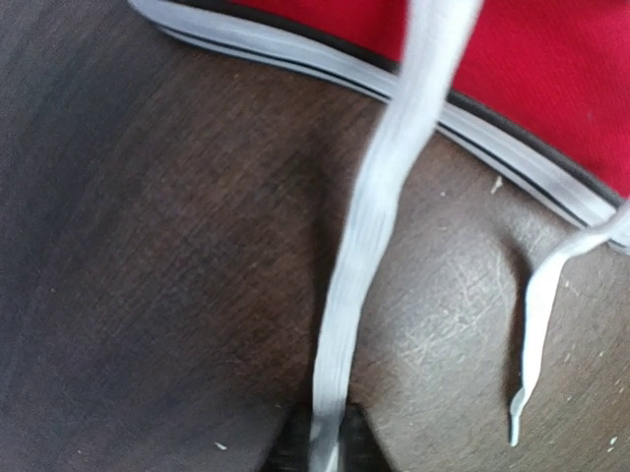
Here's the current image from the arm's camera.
Tell me how far into the scene the spot at (102, 343) sits, measured from the camera. In millimetres, please. Answer in JSON.
=> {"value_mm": 89}
In three-dimensional space, how far apart are the spot at (427, 168) and the spot at (67, 66)? In millimetres, please. Answer in JSON.
=> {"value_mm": 118}
need distance the spot at (77, 339) to the spot at (102, 343)
In millimetres, please. Answer in JSON.
=> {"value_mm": 12}
